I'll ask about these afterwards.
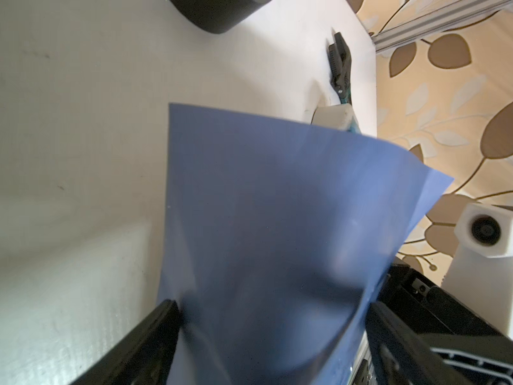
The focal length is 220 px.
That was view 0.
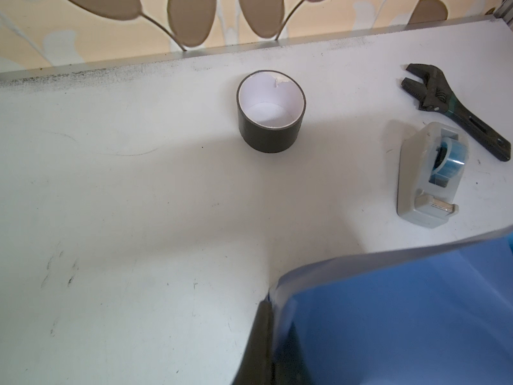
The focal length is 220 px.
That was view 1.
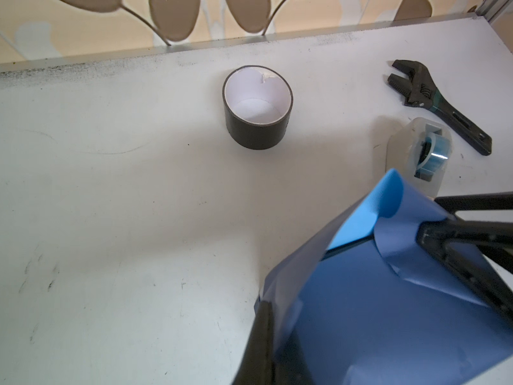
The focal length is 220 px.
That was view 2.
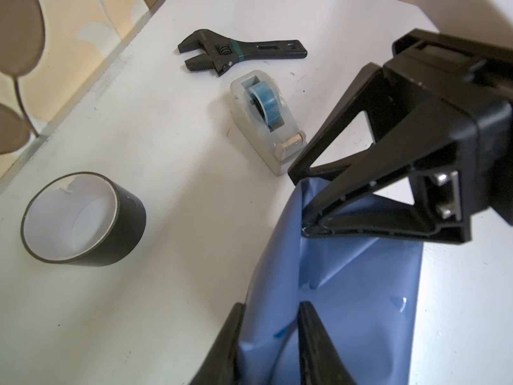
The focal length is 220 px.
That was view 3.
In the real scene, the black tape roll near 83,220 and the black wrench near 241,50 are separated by 0.299 metres, point to point.
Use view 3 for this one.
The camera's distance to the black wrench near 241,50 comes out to 0.332 metres.
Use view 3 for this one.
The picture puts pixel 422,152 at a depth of 0.067 metres.
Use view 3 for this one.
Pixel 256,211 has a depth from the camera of 0.260 metres.
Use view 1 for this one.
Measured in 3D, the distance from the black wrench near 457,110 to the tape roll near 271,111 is 0.290 metres.
